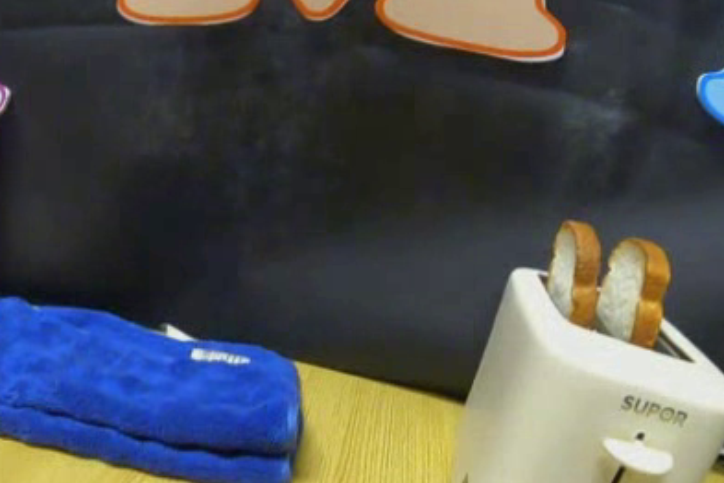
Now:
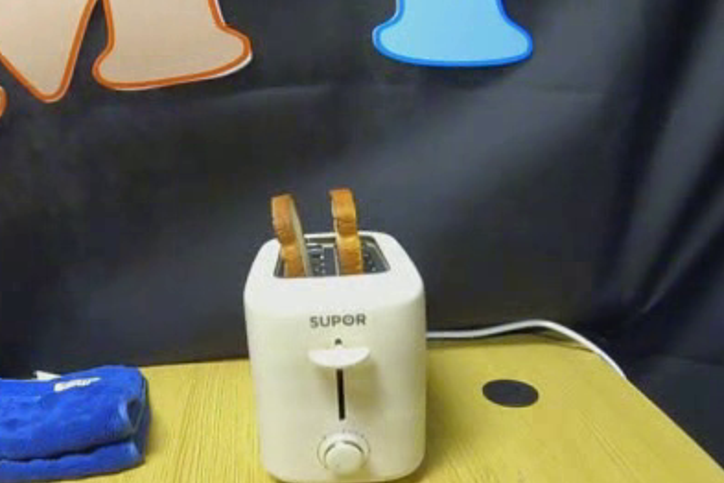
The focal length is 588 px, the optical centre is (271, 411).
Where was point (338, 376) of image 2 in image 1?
[615, 477]
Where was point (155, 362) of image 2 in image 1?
[311, 359]
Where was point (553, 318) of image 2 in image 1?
out of view
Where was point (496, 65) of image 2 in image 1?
out of view
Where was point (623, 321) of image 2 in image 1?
out of view
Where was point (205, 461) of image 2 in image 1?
out of view
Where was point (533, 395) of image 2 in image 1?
out of view
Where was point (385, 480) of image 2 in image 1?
out of view
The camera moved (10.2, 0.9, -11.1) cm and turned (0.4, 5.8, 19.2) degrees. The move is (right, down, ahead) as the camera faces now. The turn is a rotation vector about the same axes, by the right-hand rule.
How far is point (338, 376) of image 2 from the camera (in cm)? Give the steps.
Match in image 1: (615, 477)
Lens distortion: too large to triangulate
Estimated depth ≈ 38.0 cm
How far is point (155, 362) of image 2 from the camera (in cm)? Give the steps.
Match in image 1: (311, 359)
Lens distortion: too large to triangulate
Estimated depth ≈ 69.5 cm
